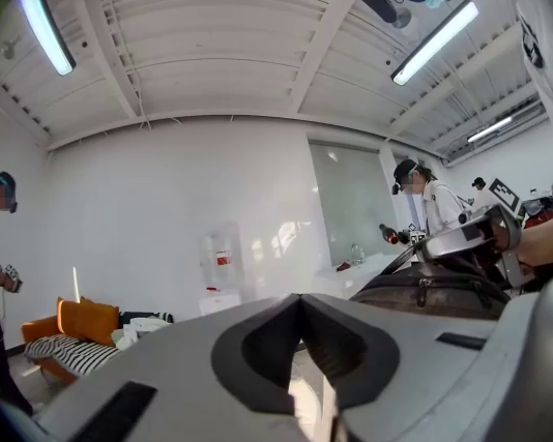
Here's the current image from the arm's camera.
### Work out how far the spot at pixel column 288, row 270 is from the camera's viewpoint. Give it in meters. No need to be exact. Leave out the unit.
1.4

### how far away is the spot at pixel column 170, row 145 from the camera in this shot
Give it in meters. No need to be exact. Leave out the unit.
1.4

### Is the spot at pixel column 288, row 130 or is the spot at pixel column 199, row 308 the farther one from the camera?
spot at pixel column 288, row 130

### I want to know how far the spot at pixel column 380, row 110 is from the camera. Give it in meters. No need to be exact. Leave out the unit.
1.7

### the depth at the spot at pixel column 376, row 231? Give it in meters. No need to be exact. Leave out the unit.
1.8

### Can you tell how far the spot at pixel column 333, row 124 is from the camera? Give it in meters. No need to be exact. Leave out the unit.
1.9

